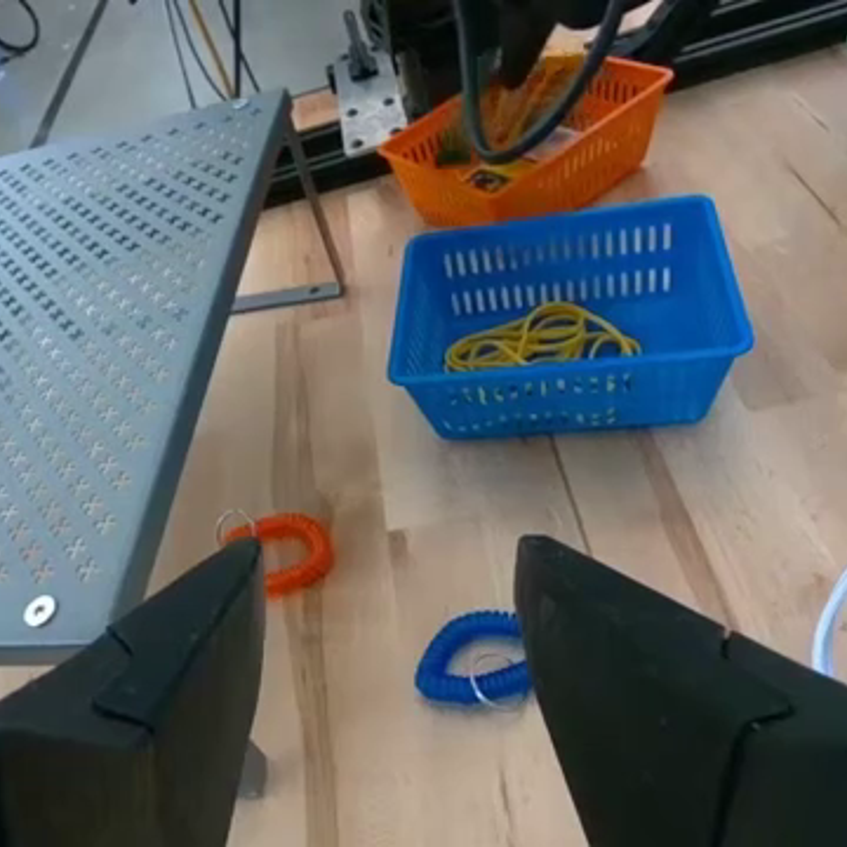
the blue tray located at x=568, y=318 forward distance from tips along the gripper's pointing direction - 312 mm.
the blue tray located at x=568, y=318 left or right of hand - Right.
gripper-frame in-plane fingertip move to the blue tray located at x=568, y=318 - 119 mm right, 28 mm down.
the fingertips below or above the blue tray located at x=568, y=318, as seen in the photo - Below.
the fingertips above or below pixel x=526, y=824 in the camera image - Above.
